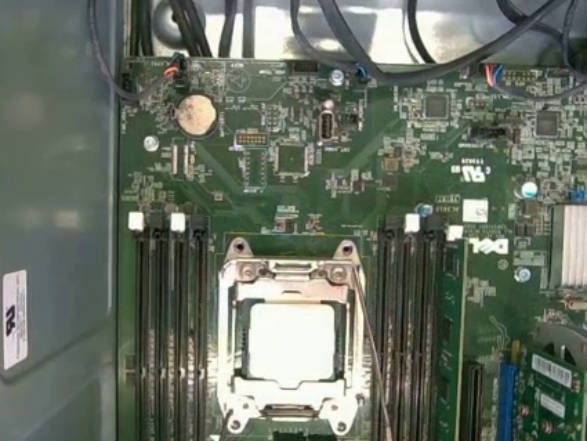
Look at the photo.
Q1. Find the distance between the cpu located at (292,340) and point (369,46). Give it in inches. Write numbers in words.
A1. Six inches

Q2. Tell me how far into the scene the cpu located at (292,340) sits, measured from the camera. Give it in inches. Write numbers in words.
A2. Eleven inches

Q3. Compared with point (3,209), is point (369,46) farther from the camera? True or false?
A3. True

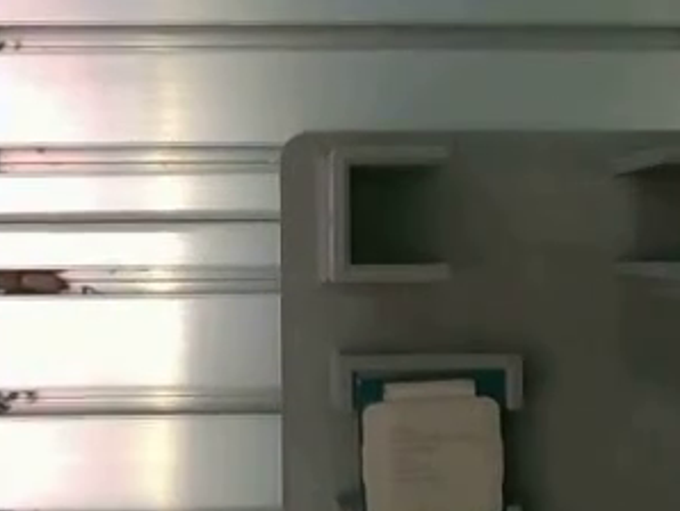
Q4. Find the distance between point (12,452) and the tray located at (601,313). Give it in inches. Write numbers in words.
A4. Eight inches

Q5. Tell me how far into the scene the tray located at (601,313) sits, measured from the camera. Give it in inches. Write numbers in words.
A5. Twelve inches

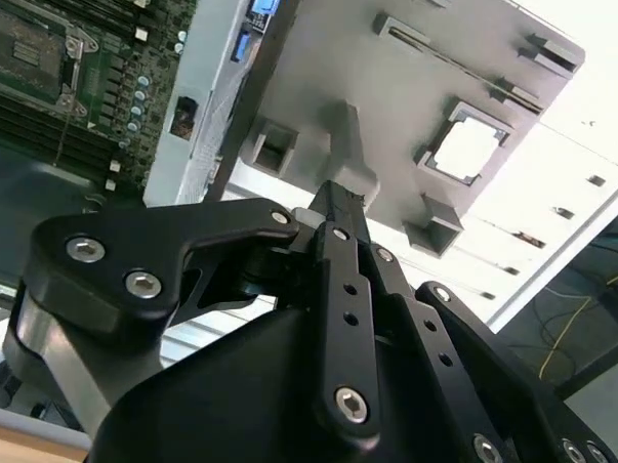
Q6. Find the distance between point (497,287) and point (253,71). Give it in inches. Write numbers in words.
A6. Thirteen inches

Q7. Tell me how far into the scene point (334,52) sits, measured from the camera. Give it in inches. Write numbers in words.
A7. Twelve inches

